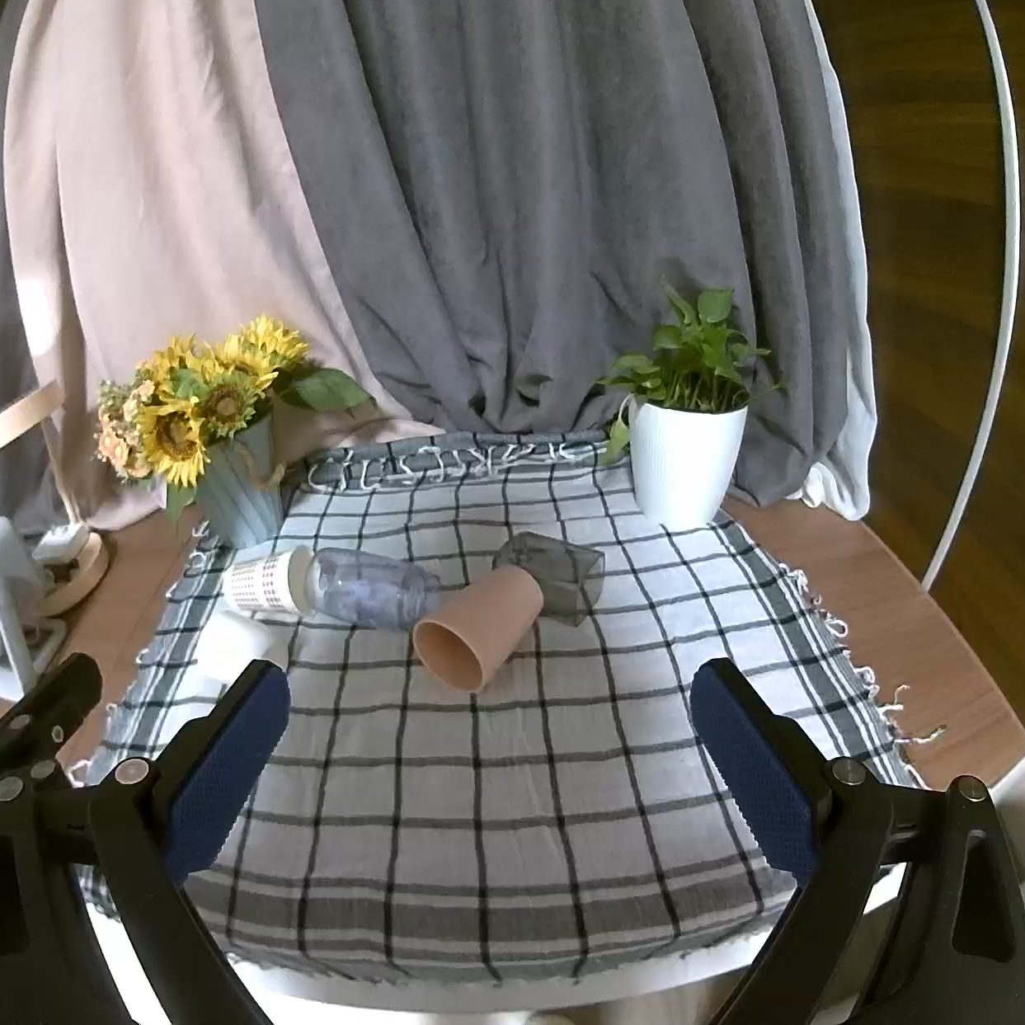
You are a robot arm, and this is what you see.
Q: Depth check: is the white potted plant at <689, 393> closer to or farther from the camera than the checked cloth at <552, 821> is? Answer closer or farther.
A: farther
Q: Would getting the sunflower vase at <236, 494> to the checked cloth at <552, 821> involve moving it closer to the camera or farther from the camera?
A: closer
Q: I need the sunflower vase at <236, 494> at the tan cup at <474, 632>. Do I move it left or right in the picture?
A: right
